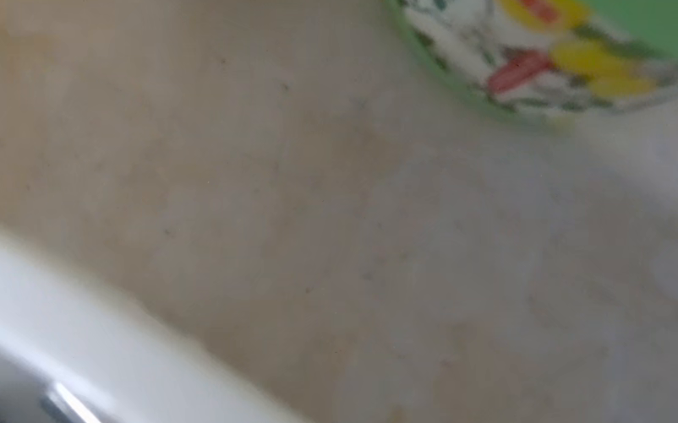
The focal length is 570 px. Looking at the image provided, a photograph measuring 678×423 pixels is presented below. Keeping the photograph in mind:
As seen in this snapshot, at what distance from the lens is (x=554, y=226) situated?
0.360 ft

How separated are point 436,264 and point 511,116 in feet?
0.086

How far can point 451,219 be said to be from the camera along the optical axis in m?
0.106

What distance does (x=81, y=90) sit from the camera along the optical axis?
0.092 meters

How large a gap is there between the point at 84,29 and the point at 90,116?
0.046ft

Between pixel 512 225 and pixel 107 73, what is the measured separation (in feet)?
0.244

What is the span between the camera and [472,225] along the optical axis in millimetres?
107

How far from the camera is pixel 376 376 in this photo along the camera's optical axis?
0.333ft

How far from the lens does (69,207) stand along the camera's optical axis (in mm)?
91

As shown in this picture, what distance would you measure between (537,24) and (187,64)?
0.173 feet

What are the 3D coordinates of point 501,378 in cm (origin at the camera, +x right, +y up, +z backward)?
(2.7, -2.8, -10.6)

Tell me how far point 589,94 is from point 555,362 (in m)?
0.045

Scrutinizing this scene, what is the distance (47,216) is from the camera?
0.090 metres

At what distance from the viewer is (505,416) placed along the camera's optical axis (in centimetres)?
10.6

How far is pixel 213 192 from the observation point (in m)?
0.096

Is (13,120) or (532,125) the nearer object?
(13,120)

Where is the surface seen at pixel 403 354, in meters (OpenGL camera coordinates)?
(0.010, -0.024, -0.103)

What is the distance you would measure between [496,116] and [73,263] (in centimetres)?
7.6

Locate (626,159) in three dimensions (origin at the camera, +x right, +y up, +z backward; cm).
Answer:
(4.8, 0.8, -11.3)
